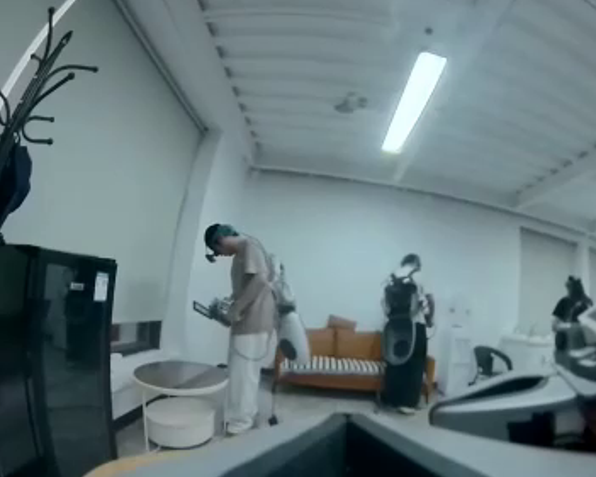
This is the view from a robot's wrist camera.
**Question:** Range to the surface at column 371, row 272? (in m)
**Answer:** It's about 3.15 m away.

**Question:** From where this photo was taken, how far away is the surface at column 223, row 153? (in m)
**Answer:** Looks like 2.79 m.

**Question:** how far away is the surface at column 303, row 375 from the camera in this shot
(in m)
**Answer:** I'd say 2.30 m.

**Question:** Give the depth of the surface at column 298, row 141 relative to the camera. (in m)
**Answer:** About 3.24 m from the camera.

